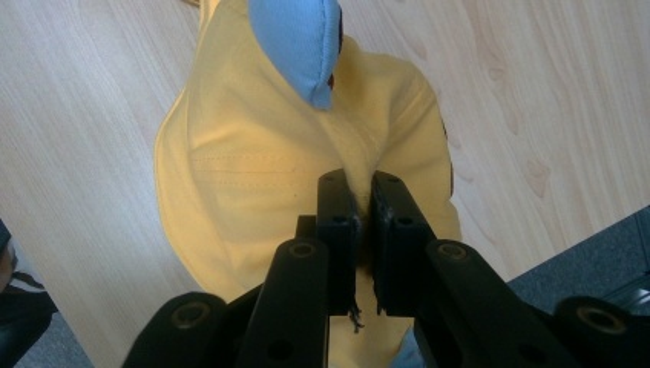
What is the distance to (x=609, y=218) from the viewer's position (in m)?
0.33

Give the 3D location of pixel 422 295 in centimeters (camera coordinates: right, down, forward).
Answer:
(2.2, 2.5, 7.6)

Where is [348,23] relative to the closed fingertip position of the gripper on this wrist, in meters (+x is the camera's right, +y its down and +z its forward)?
(0.011, -0.136, 0.156)

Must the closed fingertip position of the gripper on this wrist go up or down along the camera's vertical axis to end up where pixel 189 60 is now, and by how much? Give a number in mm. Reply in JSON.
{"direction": "up", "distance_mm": 100}

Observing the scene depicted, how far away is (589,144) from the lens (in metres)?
0.32

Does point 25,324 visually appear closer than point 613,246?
Yes

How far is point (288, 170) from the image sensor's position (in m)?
0.13

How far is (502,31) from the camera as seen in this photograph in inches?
11.48

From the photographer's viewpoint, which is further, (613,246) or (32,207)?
(613,246)

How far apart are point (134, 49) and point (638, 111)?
0.46 m

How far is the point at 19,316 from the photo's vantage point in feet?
1.31

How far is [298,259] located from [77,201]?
0.25m

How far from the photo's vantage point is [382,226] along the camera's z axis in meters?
0.08

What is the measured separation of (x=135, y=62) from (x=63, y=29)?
0.05 metres

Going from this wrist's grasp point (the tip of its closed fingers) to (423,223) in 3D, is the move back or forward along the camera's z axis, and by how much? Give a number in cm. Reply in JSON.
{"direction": "back", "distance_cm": 3.4}

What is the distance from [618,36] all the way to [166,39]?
1.317 ft

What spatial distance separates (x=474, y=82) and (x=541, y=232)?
16.0 cm

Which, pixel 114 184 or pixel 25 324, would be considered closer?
pixel 114 184

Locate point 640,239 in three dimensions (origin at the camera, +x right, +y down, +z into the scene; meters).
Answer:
(1.044, 0.187, 1.096)

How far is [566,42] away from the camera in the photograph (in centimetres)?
30.4

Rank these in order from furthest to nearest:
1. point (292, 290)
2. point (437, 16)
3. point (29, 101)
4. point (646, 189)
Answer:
point (646, 189) > point (437, 16) > point (29, 101) > point (292, 290)

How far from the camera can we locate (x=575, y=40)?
0.30m

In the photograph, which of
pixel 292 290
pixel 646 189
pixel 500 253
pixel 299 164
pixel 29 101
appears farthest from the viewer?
pixel 646 189

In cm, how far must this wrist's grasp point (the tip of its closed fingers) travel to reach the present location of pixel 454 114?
21.9

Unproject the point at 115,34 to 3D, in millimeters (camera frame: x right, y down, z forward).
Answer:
(-153, -109, 242)

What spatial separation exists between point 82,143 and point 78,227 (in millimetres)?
64

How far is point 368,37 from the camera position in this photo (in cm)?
27.2
